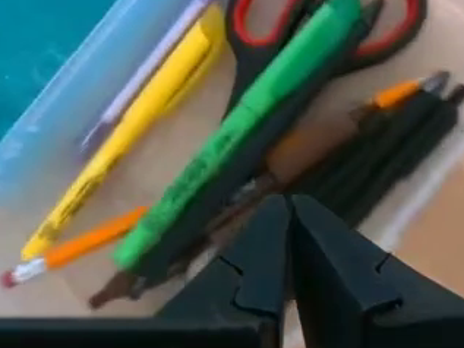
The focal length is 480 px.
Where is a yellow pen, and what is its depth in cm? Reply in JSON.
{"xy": [198, 51], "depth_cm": 21.3}
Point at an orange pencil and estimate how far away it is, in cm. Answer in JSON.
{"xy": [113, 228], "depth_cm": 20.9}
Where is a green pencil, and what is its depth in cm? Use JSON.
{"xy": [311, 47], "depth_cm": 18.4}
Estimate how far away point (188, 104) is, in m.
0.213
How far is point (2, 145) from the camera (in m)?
0.226
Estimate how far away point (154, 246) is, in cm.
19.3
